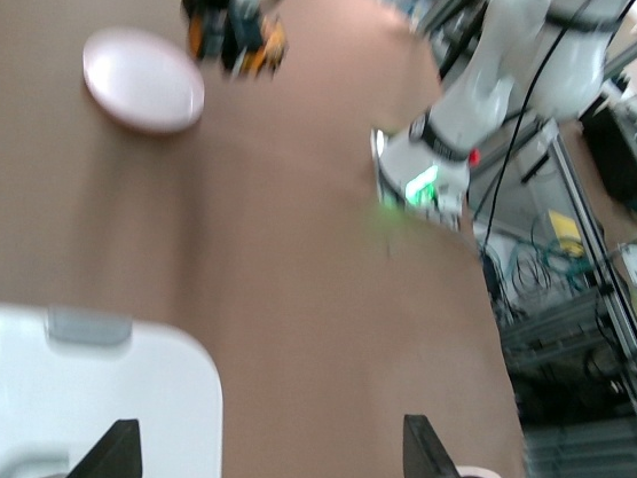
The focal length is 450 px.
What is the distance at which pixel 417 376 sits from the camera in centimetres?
75.4

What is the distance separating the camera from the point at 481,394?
32.04 inches

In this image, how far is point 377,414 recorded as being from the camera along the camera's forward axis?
67.0cm

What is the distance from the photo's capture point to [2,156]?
1.855 ft

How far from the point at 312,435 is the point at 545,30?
0.720 meters

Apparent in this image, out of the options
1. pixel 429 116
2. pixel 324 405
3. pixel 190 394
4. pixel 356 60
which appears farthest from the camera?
pixel 356 60

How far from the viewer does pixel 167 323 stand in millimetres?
569

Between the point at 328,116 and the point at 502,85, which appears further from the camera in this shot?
the point at 328,116

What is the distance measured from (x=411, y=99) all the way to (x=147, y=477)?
3.907ft

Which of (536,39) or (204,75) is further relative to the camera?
(204,75)

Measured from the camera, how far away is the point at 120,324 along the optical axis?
0.384 metres

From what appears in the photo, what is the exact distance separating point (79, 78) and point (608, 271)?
155.1cm

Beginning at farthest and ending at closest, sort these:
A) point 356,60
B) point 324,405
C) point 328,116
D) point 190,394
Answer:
1. point 356,60
2. point 328,116
3. point 324,405
4. point 190,394

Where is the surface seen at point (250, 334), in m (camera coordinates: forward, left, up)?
(0.627, 0.098, -0.136)

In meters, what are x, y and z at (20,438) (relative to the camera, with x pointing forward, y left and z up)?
(0.306, 0.217, -0.145)

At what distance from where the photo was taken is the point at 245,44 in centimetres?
49.9

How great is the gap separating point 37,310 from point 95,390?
0.683 ft

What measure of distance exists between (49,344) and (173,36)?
0.708 meters

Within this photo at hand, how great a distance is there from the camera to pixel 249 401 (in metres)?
0.575

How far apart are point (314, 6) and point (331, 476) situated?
3.885 feet

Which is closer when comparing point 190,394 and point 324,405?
point 190,394

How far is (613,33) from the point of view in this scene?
2.308 ft

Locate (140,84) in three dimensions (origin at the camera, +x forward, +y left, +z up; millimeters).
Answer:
(740, 299, 259)
